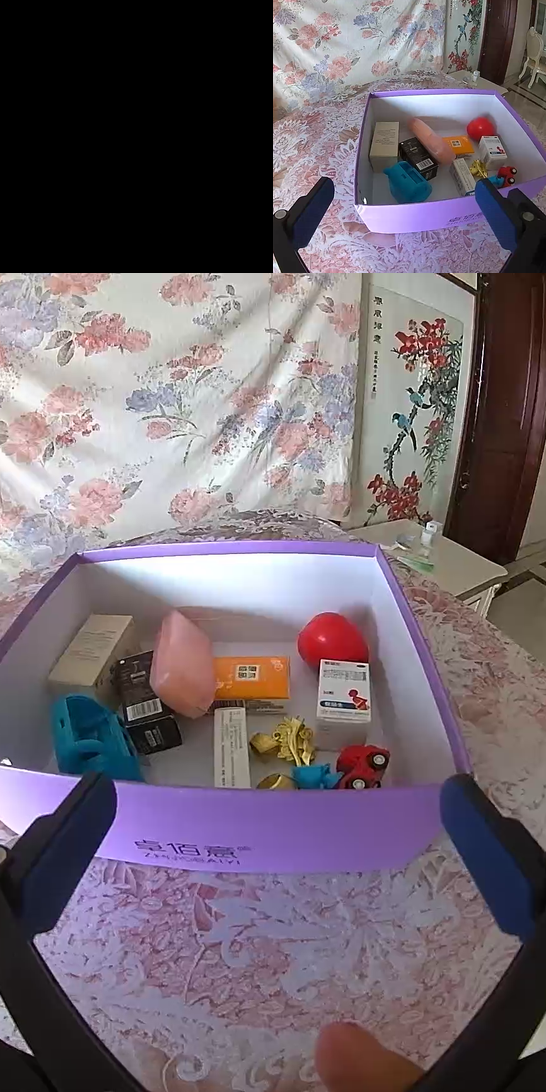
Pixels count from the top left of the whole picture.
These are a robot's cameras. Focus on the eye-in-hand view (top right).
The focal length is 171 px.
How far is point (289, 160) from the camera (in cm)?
35.0
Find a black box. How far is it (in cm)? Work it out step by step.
Pixel: (418, 157)
Edges: (402, 141), (433, 177)
Apparent size = √((433 − 402)² + (177 − 141)²) = 48 px
True size ≈ 9.3 cm
Depth = focal length × true size / apparent size = 171 × 9.3 / 48 = 33.1 cm
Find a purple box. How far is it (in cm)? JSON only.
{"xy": [415, 216], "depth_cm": 18.6}
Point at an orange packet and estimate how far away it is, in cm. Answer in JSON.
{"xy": [459, 145], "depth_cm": 33.9}
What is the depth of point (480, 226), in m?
0.236
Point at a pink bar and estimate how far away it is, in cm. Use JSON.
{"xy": [430, 140], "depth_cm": 29.7}
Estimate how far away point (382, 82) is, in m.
0.643
